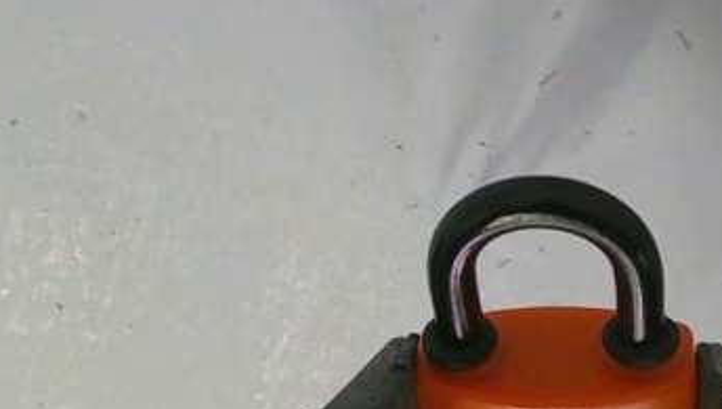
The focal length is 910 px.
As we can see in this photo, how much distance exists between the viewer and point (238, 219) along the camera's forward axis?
0.819ft

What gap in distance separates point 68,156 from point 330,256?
6.9cm

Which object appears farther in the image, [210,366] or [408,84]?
[210,366]

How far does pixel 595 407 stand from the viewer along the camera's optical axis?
4.85 inches

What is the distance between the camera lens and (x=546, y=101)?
0.235 m

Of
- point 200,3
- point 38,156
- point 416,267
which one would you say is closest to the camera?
point 200,3

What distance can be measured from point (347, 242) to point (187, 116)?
0.055m

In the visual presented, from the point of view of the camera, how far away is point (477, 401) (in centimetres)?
12.9

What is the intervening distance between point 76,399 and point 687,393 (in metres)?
0.204

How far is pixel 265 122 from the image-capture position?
232 mm

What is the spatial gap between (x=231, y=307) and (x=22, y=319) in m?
0.053

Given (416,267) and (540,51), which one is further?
(416,267)

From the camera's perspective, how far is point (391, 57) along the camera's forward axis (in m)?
0.224

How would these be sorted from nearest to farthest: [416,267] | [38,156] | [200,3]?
[200,3]
[38,156]
[416,267]

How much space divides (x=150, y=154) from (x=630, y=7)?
12.3 centimetres

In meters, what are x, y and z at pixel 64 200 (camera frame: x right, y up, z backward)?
(-0.069, 0.001, -0.242)

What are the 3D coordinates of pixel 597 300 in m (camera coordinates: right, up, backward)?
(0.075, -0.031, -0.281)

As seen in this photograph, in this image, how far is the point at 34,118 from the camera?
22.8 cm

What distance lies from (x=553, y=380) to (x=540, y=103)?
121 millimetres

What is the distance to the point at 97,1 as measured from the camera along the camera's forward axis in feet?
0.695

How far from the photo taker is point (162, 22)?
216mm

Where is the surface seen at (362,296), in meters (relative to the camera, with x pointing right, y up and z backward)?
(0.001, -0.027, -0.270)

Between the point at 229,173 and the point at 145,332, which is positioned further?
the point at 145,332
